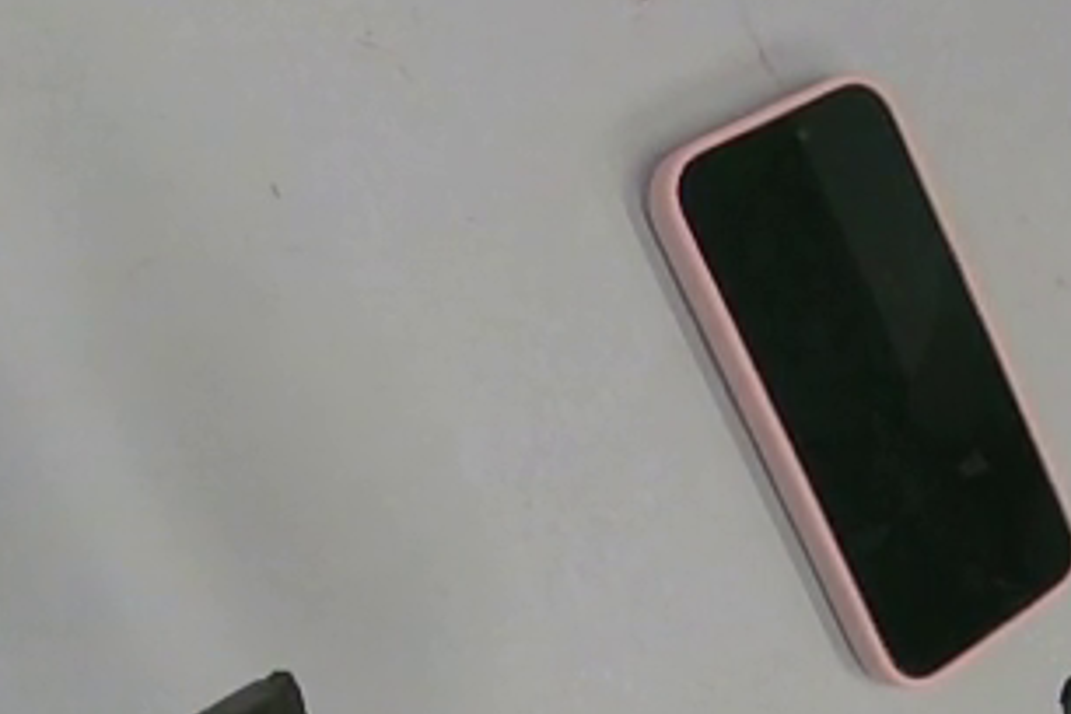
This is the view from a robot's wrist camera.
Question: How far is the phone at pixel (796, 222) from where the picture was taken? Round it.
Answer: Around 34cm

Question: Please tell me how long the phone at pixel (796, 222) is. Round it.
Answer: Around 15cm

